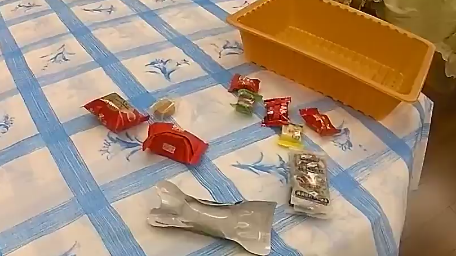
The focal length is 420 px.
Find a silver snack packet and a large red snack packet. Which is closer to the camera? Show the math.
Silver snack packet: pixel (247, 221), depth ≈ 37.3 cm
Large red snack packet: pixel (165, 140), depth ≈ 42.8 cm
Comparison: 37.3 < 42.8
Closer to the camera: silver snack packet
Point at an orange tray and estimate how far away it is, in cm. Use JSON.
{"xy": [363, 61], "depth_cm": 63.0}
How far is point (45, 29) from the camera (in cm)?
60.4
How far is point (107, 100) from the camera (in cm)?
44.3
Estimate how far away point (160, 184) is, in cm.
38.1
